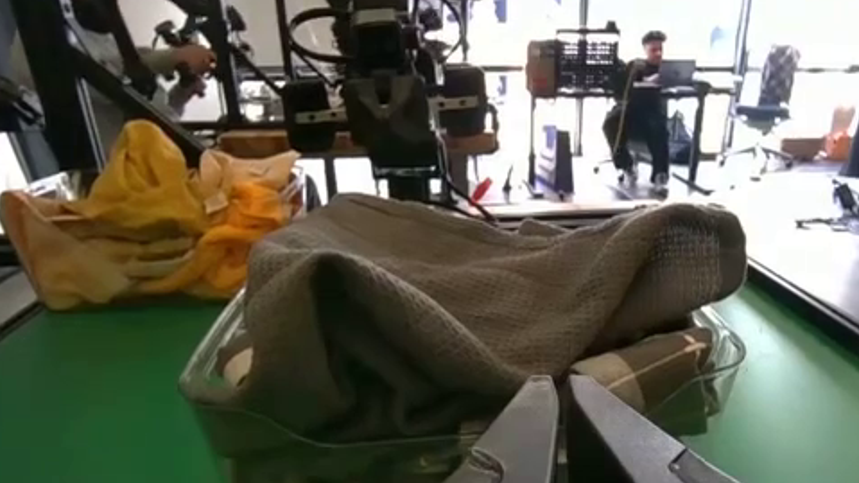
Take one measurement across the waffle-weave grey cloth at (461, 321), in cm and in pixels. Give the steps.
True size ≈ 19.1 cm
Opposite edges: (247, 315), (659, 328)
Size in the image = √((659 − 247)² + (328 − 315)²) = 412 px
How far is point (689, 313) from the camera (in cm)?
29.9
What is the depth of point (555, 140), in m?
4.29
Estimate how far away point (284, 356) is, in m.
0.21
